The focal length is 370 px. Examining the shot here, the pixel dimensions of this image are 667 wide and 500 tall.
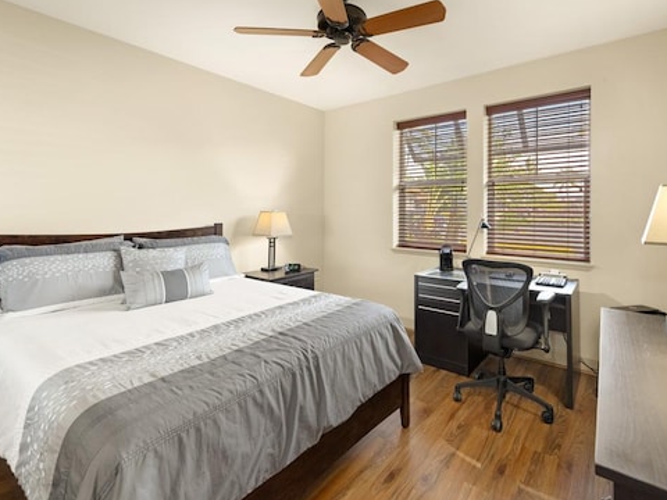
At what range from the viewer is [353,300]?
2.44 metres

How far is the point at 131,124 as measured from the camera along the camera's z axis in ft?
10.2

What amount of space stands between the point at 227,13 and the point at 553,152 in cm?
273

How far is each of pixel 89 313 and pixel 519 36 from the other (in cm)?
342

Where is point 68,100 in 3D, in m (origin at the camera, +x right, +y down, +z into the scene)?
(-1.85, -1.06, 2.80)

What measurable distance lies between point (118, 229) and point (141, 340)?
1.57m

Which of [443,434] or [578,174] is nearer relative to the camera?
[443,434]

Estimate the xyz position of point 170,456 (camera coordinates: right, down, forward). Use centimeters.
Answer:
(-46, 60, 113)

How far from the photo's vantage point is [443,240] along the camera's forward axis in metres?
3.75

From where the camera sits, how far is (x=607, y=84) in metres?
2.63

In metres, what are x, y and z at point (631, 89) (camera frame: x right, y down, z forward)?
(2.25, -1.21, 2.54)

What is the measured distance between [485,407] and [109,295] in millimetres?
2643

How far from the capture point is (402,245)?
4.09 m

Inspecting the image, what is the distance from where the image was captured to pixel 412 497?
1.72 m

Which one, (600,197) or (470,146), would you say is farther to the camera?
(470,146)

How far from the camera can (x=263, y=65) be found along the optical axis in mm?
3345

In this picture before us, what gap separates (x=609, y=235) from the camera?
269 centimetres

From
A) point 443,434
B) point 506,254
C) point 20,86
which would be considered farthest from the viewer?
point 506,254

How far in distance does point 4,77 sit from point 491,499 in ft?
12.2

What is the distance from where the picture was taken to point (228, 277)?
326 cm

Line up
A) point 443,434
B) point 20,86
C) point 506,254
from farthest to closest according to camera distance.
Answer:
point 506,254 → point 20,86 → point 443,434

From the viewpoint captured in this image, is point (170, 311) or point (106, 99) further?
point (106, 99)

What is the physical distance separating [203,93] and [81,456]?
3.17 m
